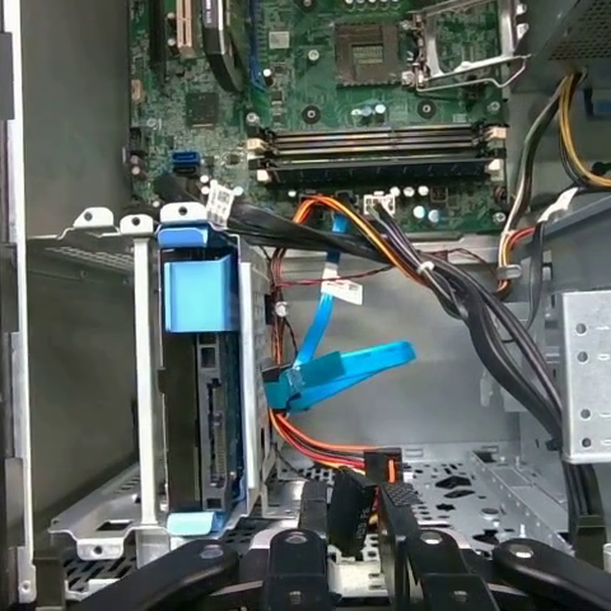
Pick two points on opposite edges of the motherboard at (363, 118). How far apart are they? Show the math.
True span ≈ 24.2 cm
Opposite edges: (133, 118), (504, 118)
Span in the image = 504 − 133 = 371 px
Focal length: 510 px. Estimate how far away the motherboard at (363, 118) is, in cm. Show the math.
Depth = focal length × true span / span in the image = 510 × 24.2 / 371 = 33.3 cm
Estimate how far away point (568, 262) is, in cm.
24.7
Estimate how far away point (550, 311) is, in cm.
26.4
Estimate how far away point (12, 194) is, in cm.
17.9
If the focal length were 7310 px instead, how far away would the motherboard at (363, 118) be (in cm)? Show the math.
Depth = focal length × true span / span in the image = 7310 × 24.2 / 371 = 476.8 cm
